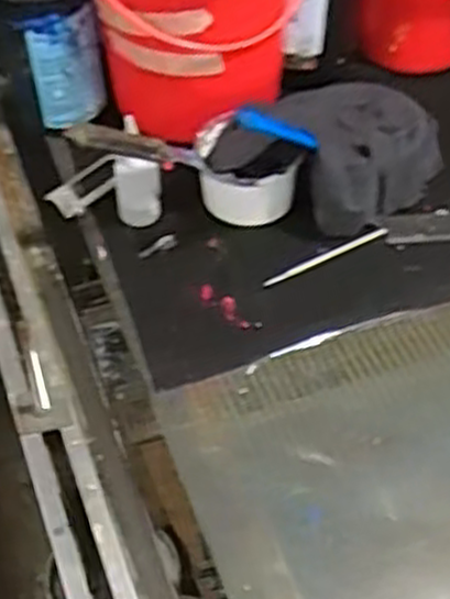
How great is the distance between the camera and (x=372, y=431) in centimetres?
75.0

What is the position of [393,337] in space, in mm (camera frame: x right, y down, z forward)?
(162, 39, 826)

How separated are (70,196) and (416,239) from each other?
366mm

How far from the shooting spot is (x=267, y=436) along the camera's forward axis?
752 millimetres

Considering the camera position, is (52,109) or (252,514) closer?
(252,514)

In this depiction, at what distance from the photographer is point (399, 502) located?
0.701 m

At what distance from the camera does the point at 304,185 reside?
901mm

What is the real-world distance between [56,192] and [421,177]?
0.383m

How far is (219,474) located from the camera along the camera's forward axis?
0.731 metres

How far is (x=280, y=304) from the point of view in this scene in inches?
33.89

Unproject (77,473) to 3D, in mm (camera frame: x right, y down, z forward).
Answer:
(-124, 145, 695)

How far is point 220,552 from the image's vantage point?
67.8 centimetres

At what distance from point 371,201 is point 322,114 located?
0.102m

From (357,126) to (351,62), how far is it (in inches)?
7.98

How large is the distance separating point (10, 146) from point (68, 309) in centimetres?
23.8

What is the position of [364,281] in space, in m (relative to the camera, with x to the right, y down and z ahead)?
(0.140, -0.015, 0.875)

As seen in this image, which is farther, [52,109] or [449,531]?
[52,109]

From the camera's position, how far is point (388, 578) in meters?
0.656

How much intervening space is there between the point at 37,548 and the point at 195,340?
2.870 feet

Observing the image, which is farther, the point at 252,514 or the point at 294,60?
the point at 294,60

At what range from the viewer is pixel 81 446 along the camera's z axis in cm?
71.3
